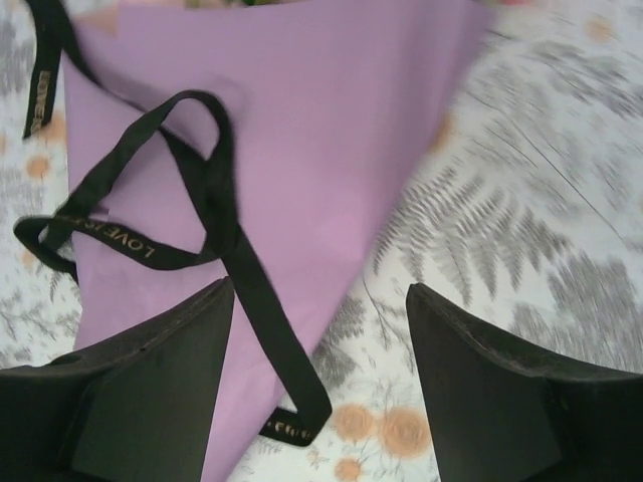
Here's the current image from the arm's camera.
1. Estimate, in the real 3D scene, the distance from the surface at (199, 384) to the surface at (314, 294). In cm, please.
Close to 17.5 cm.
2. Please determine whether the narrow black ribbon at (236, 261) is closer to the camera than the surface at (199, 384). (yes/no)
no
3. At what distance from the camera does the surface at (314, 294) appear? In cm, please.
Roughly 28.2 cm from the viewpoint.
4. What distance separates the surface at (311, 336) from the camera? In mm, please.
It's about 280 mm away.
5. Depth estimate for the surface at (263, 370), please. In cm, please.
Close to 28.2 cm.
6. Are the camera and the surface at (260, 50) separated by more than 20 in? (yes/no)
no
